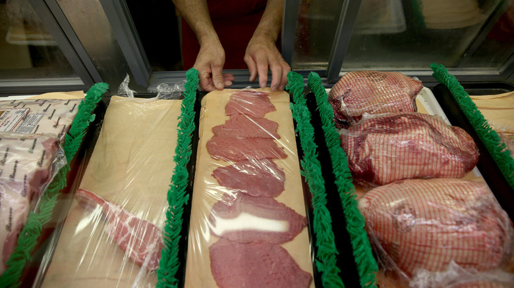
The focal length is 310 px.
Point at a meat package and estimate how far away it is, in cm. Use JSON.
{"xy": [406, 148], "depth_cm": 61.0}
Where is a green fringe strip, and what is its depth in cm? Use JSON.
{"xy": [478, 122], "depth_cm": 70.8}
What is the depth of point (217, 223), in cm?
59.9
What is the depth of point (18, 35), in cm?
85.7
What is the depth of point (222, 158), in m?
0.693
